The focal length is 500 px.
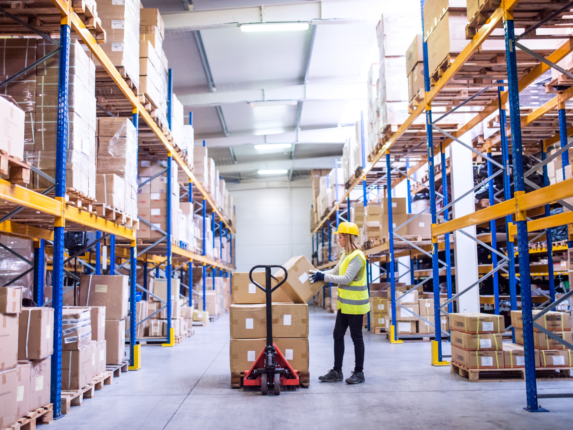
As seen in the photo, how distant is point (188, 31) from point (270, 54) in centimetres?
246

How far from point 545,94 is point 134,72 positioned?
603 cm

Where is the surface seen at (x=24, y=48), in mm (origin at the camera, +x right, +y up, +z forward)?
(-2430, 1546, 4627)

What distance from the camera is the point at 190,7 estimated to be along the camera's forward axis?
35.0ft

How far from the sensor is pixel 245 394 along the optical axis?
5176 millimetres

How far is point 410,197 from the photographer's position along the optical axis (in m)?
12.8

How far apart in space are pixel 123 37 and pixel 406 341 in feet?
23.9

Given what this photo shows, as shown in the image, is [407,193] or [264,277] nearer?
[264,277]

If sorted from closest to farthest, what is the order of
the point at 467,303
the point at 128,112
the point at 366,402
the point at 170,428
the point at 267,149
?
the point at 170,428
the point at 366,402
the point at 128,112
the point at 467,303
the point at 267,149

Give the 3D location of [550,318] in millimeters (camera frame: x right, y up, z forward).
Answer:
(3058, -1198, 5929)

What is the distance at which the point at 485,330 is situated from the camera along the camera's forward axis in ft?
19.1

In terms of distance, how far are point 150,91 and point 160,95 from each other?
787mm

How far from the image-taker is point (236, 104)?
16.6 metres

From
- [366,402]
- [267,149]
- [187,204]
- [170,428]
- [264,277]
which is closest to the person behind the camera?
[170,428]

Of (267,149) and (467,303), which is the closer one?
(467,303)

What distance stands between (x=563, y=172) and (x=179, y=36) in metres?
8.57

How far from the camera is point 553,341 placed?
226 inches

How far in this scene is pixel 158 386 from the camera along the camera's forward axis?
5.65 m

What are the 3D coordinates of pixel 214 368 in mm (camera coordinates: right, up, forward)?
(-983, -2084, 6827)

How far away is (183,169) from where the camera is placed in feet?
36.0

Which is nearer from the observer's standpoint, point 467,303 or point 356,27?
point 467,303

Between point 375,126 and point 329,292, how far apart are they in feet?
40.7

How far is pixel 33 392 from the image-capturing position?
394 centimetres
